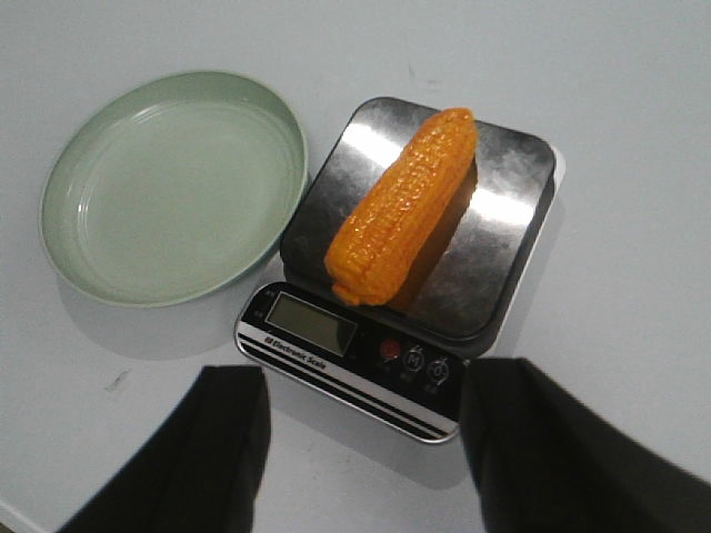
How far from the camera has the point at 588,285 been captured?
13.04 inches

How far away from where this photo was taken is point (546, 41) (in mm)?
422

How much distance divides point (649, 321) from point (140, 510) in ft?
1.034

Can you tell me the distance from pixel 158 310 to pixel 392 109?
0.685ft

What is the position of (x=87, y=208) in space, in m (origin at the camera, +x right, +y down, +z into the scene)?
(-0.198, -0.034, 0.411)

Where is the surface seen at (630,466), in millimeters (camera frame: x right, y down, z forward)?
(39, 30, 78)

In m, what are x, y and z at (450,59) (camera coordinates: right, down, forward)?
(0.077, -0.152, 0.430)

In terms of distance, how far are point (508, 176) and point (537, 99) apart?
101mm

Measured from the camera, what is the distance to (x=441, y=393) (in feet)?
0.971

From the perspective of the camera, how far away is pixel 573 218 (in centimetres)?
35.2

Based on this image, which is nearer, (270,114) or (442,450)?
(442,450)

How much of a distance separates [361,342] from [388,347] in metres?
0.016

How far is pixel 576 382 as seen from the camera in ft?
1.013

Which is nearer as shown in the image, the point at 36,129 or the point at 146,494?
the point at 146,494

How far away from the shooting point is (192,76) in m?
0.428

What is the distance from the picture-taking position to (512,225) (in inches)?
12.44

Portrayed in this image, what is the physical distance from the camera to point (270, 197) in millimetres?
390

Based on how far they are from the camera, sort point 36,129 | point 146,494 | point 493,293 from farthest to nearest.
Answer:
point 36,129 → point 493,293 → point 146,494

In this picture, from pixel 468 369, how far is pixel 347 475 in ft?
0.726

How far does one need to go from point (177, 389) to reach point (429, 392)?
0.161 meters

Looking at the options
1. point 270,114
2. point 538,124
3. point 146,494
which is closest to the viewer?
point 146,494

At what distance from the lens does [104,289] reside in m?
0.372

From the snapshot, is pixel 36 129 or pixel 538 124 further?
pixel 36 129
